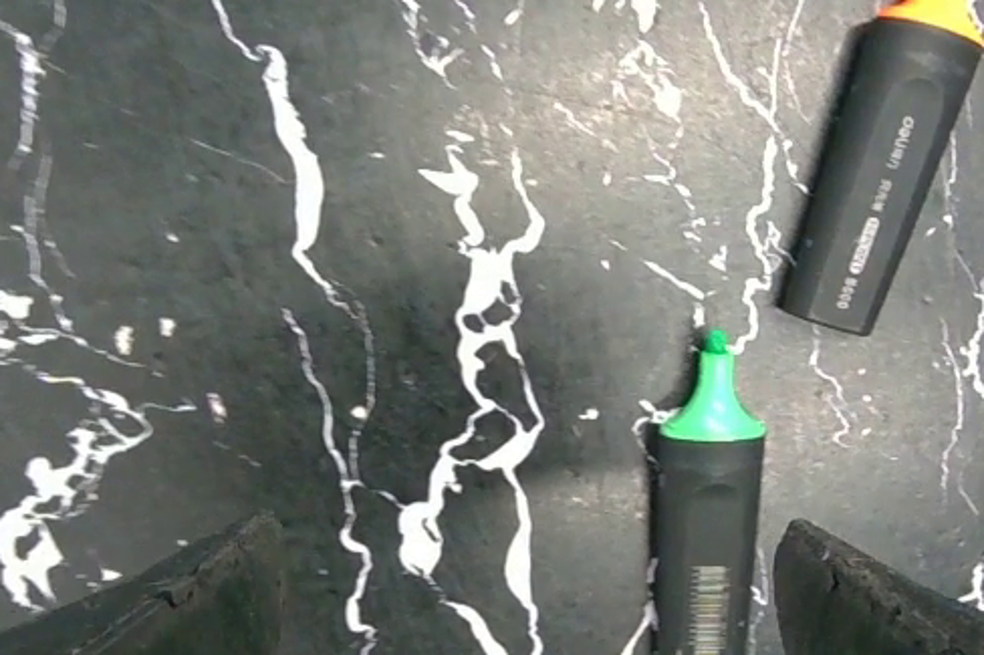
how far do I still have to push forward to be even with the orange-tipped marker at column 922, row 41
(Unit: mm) roughly 115mm
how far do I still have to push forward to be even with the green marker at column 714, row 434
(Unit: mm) roughly 58mm
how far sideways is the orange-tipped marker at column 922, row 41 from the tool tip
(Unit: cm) right: 9.1cm
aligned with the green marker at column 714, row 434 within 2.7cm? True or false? false
